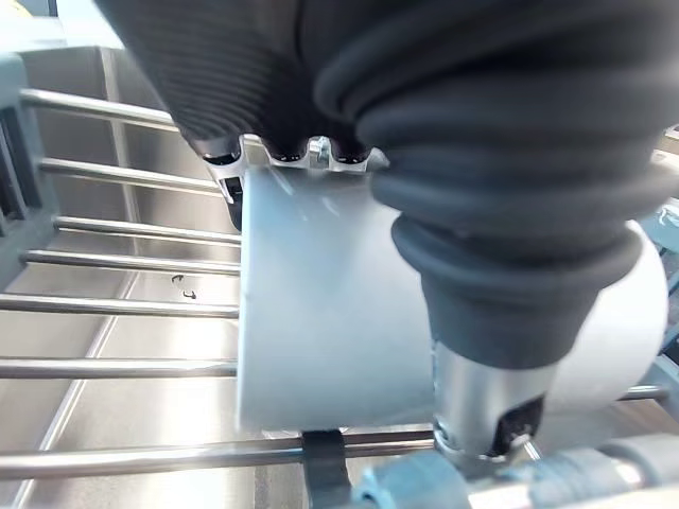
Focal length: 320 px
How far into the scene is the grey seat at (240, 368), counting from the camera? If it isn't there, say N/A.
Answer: N/A
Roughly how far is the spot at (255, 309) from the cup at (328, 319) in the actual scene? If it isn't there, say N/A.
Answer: Looks like 2.0 cm.
